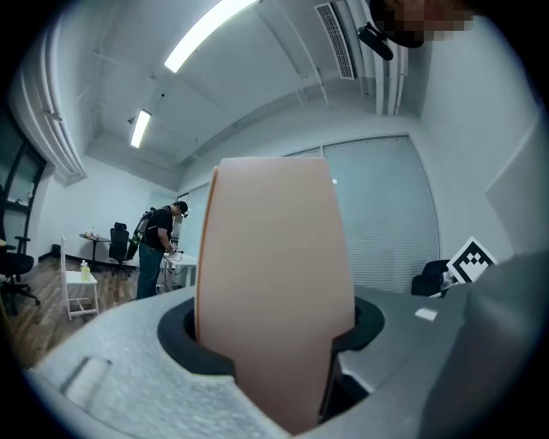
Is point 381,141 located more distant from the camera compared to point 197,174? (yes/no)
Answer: no
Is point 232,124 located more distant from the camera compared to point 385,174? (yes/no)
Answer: yes
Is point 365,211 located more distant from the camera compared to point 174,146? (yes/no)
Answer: no
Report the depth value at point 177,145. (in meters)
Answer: 2.84 meters
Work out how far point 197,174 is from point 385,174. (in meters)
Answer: 3.99 meters
